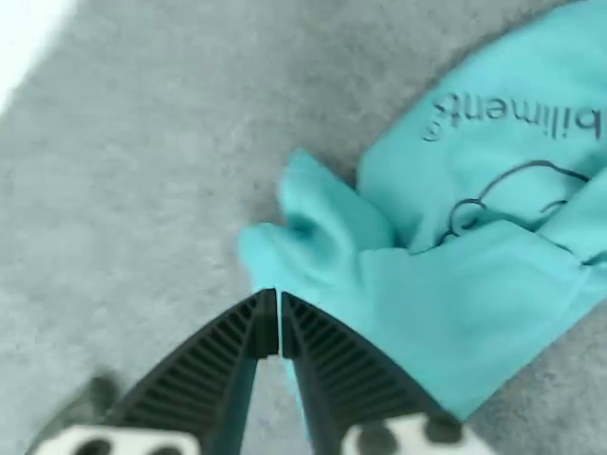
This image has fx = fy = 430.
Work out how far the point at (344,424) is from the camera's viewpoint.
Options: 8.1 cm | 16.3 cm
8.1 cm

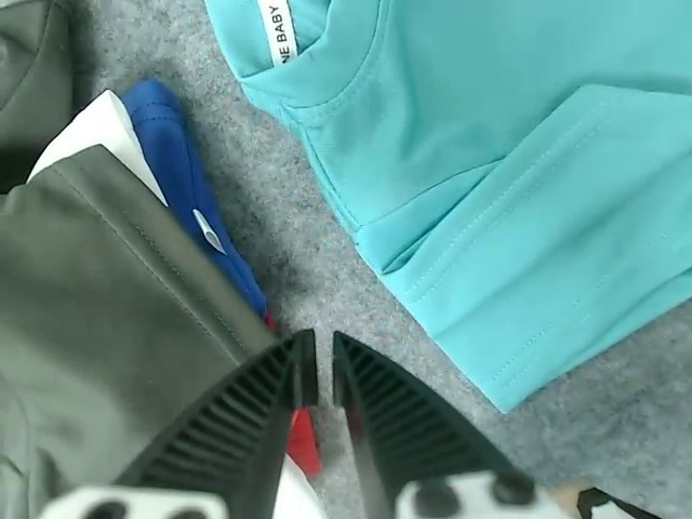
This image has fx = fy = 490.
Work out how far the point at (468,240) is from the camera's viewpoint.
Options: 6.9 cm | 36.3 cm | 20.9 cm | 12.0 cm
20.9 cm

